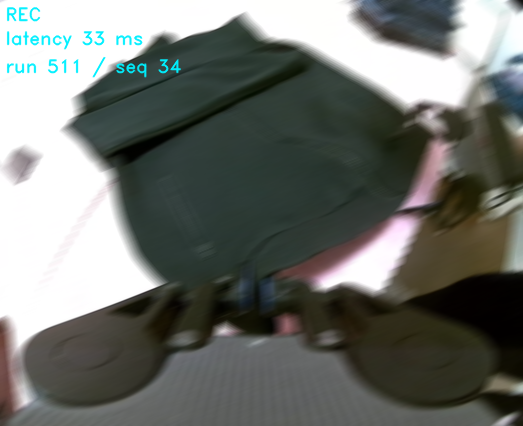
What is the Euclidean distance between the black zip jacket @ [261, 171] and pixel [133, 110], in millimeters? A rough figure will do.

287

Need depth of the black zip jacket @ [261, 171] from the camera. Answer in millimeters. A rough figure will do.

318

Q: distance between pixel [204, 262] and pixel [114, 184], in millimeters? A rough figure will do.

188

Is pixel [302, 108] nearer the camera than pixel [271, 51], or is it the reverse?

pixel [302, 108]

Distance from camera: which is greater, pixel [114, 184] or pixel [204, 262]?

pixel [114, 184]

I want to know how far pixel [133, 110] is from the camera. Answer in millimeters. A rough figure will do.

387

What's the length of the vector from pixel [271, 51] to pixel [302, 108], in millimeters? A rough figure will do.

192

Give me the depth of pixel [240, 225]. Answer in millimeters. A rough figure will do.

287

